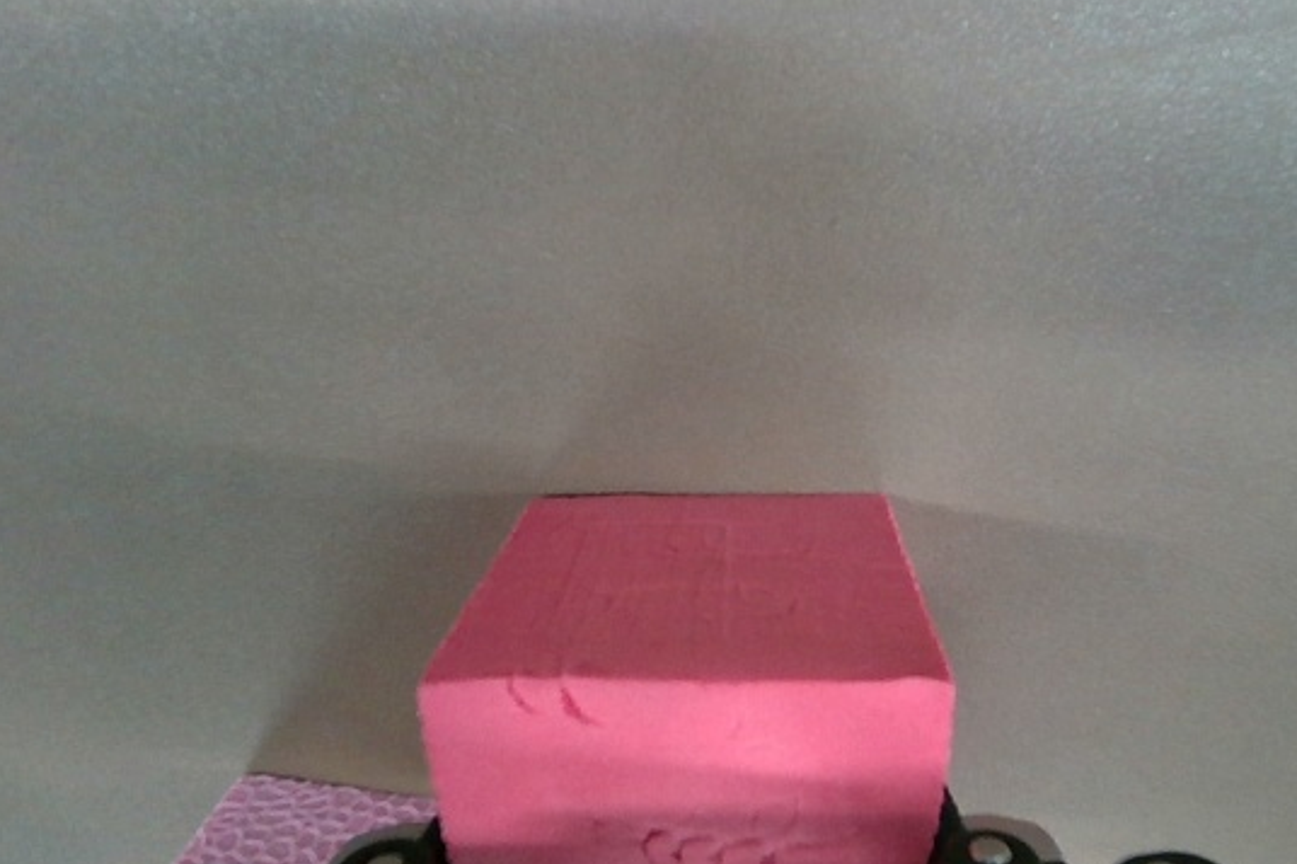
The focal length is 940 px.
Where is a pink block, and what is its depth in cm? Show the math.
Position in the image: (686, 695)
Edges: (427, 746), (949, 746)
Size in the image = 949 - 427 = 522 px
Actual size ~ 6.0 cm
Distance = focal length * actual size / size in the image = 940 * 6.0 / 522 = 10.8 cm
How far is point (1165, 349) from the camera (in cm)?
15.3
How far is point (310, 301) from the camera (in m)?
0.152
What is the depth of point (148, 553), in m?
0.169
